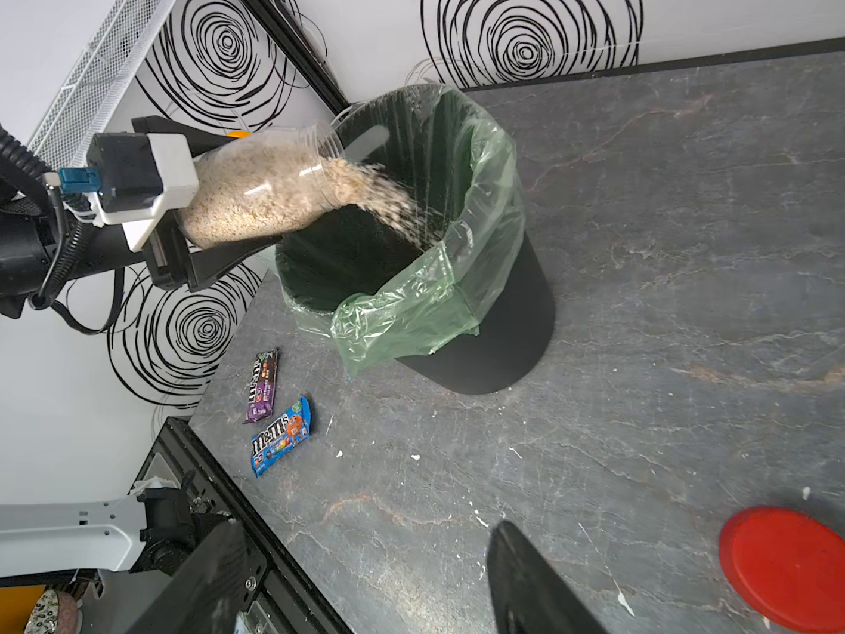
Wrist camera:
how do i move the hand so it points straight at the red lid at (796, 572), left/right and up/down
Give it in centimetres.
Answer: right: 28.1; down: 17.0
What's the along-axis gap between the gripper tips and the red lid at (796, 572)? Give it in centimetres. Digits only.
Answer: 10.3
